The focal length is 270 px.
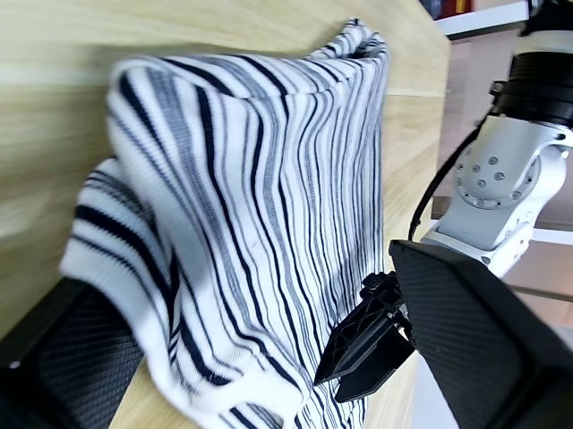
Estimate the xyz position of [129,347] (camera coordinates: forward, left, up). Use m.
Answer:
(0.077, 0.044, -0.033)

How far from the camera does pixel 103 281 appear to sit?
73mm

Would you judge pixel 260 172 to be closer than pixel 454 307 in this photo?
No

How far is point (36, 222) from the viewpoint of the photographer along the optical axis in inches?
2.94

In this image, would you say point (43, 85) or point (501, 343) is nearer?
point (501, 343)

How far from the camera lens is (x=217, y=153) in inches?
4.15

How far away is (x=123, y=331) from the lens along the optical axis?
73 mm

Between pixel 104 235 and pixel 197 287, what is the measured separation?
0.126ft

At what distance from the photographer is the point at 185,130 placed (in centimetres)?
9.1

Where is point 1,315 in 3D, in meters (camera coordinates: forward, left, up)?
(0.070, 0.075, -0.023)

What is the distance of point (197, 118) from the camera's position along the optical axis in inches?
3.68

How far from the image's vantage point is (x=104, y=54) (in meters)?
0.083

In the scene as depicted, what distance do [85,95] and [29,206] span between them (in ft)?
0.117

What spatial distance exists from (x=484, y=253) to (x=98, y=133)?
25.6 centimetres

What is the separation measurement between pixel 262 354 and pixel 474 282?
4.51 inches

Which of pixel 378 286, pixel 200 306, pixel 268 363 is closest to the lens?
pixel 200 306

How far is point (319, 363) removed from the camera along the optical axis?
0.206 m

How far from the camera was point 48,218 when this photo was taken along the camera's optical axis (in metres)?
0.077

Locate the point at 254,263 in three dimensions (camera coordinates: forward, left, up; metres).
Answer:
(0.138, 0.016, -0.017)

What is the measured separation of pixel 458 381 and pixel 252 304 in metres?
0.094

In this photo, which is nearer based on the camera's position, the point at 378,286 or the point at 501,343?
the point at 501,343

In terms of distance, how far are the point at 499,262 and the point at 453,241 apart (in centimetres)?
3.5

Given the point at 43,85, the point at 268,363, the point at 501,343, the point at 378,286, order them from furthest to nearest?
the point at 378,286
the point at 268,363
the point at 43,85
the point at 501,343
